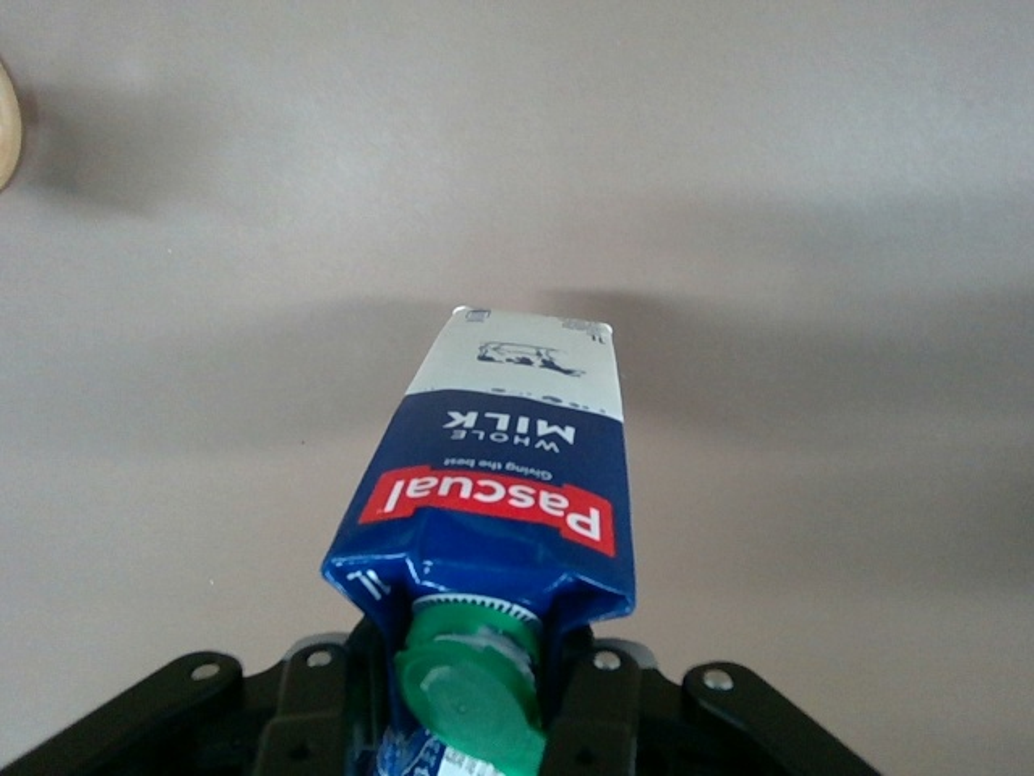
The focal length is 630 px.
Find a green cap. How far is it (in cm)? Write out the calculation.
Location: (469, 694)
Opposite edges: (404, 696), (533, 685)
Size in pixels = √((533 − 404)² + (696 − 685)²) = 129 px
True size ≈ 2.5 cm
Depth = focal length × true size ÷ size in pixels = 630 × 2.5 ÷ 129 = 12.2 cm
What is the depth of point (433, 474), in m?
0.135
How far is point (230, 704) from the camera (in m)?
0.107
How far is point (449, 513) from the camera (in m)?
0.124
